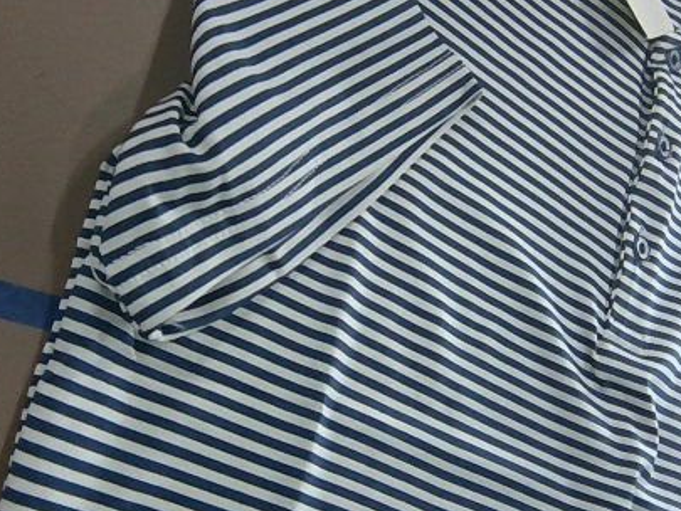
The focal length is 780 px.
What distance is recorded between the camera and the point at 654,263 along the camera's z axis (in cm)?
35.2

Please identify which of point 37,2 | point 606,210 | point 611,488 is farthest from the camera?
point 606,210

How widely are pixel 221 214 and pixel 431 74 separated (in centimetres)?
11.0

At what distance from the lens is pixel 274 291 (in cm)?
25.4

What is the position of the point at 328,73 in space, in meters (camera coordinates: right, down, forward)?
(-0.004, -0.064, 0.272)

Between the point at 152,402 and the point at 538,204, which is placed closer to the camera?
the point at 152,402

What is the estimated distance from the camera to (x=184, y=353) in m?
0.235

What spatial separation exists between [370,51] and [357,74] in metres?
0.011

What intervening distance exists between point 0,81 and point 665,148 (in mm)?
281

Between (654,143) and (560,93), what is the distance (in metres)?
0.053

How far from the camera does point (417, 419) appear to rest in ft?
0.908

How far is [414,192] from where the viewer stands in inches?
11.38

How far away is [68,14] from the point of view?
0.231 meters

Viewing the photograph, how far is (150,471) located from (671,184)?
262 mm

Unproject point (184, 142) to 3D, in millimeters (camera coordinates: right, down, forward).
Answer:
(-46, -33, 227)

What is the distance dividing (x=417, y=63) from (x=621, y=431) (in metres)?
0.173

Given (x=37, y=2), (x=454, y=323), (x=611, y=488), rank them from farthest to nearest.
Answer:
(x=611, y=488), (x=454, y=323), (x=37, y=2)

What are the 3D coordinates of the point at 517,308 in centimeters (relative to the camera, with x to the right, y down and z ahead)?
(6.9, 2.1, 30.9)

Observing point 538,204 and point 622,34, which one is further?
point 622,34

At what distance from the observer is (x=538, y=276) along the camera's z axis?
1.035 ft

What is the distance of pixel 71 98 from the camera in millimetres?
229

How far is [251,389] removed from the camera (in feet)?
0.802
